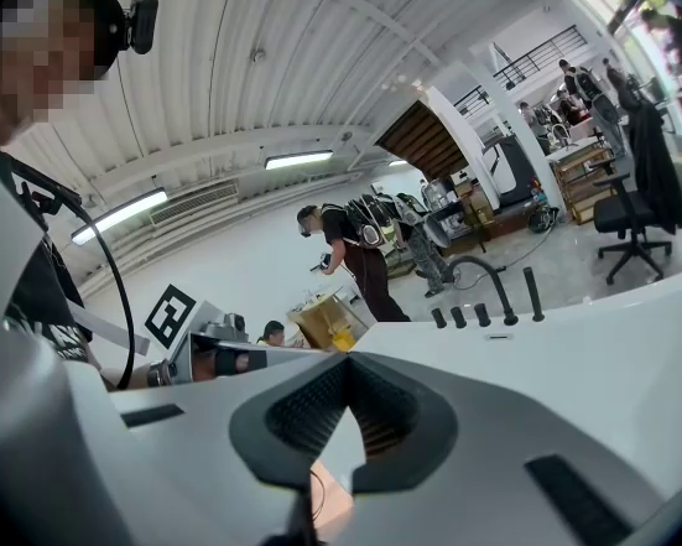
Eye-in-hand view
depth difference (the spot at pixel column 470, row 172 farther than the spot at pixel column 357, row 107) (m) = 0.56
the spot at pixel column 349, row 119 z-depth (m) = 2.13
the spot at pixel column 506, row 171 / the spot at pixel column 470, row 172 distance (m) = 0.75
